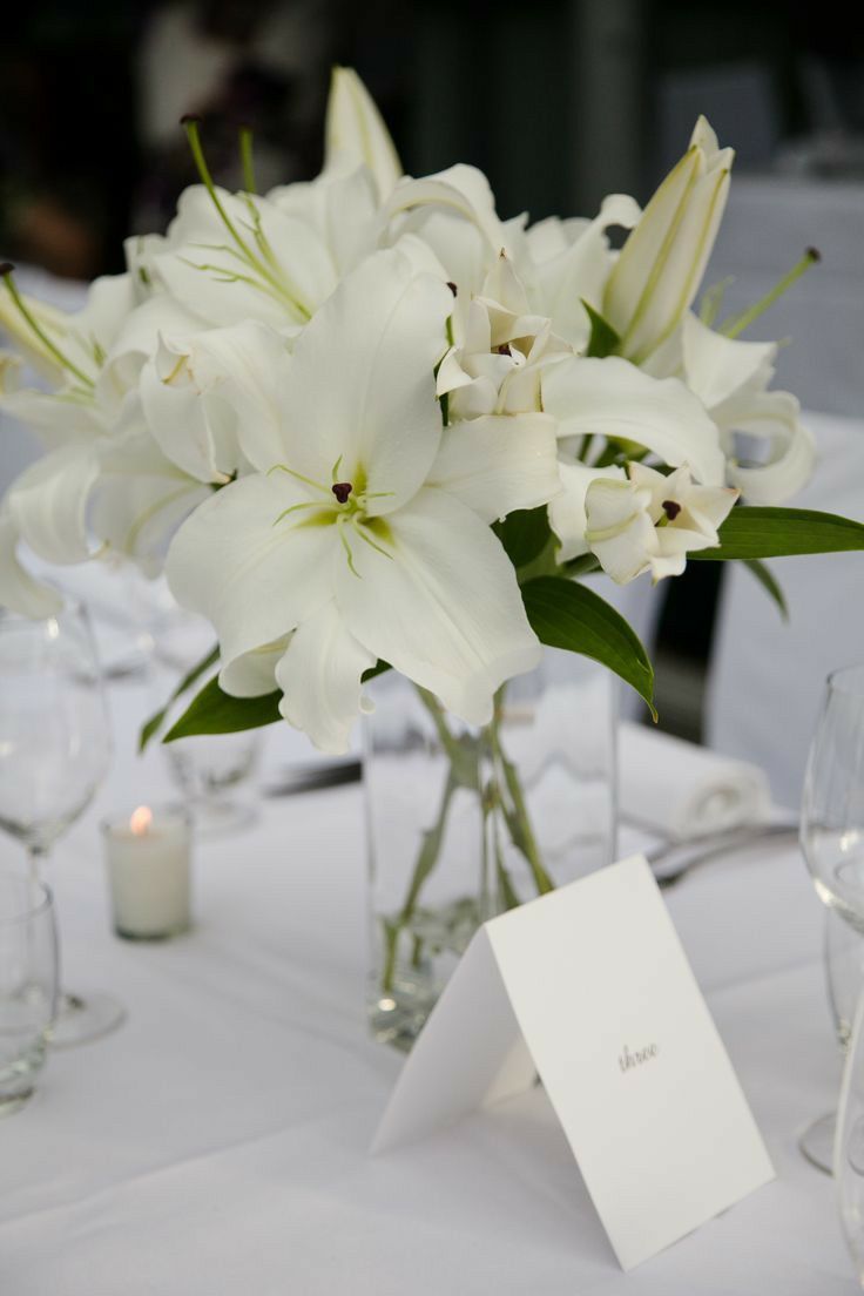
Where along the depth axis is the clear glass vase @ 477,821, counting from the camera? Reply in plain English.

110.0 centimeters from the camera.

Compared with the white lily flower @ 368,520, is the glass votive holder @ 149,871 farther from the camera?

yes

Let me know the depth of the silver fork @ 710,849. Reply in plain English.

Estimated at 131.6 centimeters.

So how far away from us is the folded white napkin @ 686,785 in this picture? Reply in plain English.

It's about 134.4 centimeters away.

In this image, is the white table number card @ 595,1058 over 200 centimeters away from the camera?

no

